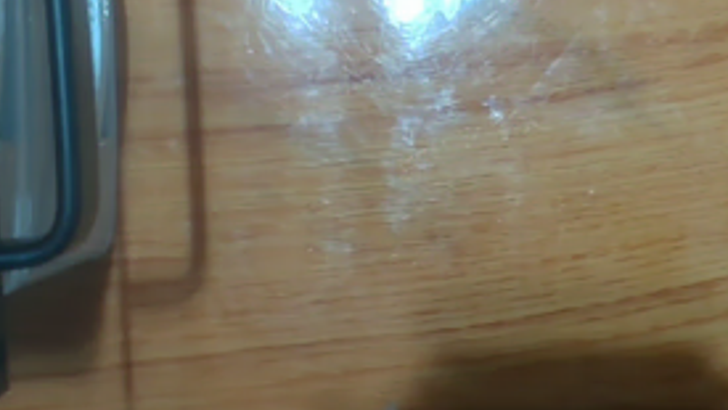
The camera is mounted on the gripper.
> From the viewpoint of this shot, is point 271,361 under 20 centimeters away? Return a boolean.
False
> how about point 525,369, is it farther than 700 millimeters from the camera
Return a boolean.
False
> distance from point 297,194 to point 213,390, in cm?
7.6 centimeters
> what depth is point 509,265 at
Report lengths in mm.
426 millimeters
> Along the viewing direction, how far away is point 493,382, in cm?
42.9 centimeters
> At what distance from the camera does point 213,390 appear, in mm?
434 millimeters
